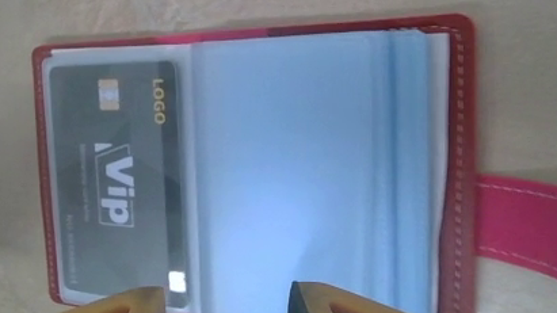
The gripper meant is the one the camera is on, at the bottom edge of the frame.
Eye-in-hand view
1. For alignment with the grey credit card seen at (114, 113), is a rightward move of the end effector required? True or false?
false
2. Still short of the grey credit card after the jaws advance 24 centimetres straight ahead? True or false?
false
